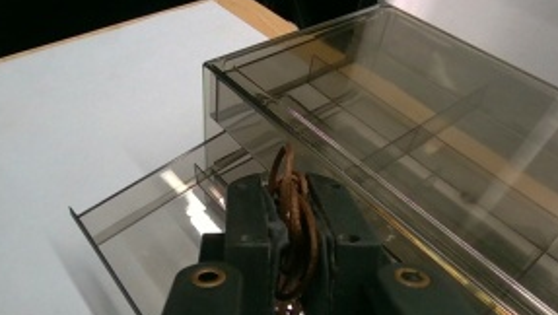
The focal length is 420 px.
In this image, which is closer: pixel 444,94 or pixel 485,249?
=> Pixel 485,249
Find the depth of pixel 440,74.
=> 8.7 in
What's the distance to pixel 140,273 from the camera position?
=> 9.1 in
